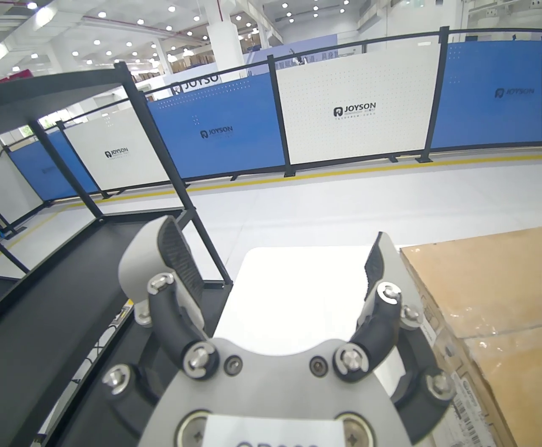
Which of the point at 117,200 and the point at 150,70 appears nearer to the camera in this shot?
the point at 117,200

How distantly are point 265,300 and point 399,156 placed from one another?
256.9cm

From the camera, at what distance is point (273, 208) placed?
6.472 ft

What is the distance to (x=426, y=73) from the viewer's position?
1713mm

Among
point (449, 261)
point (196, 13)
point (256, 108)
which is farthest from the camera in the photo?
point (196, 13)

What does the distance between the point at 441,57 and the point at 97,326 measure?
8.984 ft

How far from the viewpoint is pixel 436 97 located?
5.953 feet

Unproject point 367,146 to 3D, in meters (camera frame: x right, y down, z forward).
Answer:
(1.027, -0.858, 2.209)

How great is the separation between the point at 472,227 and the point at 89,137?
13.357ft

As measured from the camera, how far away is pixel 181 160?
8.286ft

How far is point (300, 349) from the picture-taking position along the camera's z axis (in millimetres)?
332

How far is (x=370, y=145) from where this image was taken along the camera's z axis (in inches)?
86.81

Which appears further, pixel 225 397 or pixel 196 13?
pixel 196 13

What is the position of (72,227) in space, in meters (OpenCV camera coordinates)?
(-2.469, 0.045, 2.332)

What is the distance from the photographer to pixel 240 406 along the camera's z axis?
4.8 centimetres

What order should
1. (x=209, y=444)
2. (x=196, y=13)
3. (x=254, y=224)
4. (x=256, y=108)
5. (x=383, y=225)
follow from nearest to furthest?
(x=209, y=444), (x=383, y=225), (x=254, y=224), (x=256, y=108), (x=196, y=13)

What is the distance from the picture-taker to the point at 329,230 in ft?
5.184

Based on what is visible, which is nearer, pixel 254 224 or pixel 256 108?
pixel 254 224

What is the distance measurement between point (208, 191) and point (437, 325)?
8.539 ft

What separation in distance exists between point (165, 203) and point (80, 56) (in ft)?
12.847

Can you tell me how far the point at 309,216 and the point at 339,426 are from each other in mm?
1766

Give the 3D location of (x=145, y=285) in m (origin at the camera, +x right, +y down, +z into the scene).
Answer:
(-0.050, 0.024, 0.076)

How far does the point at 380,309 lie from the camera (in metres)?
0.079
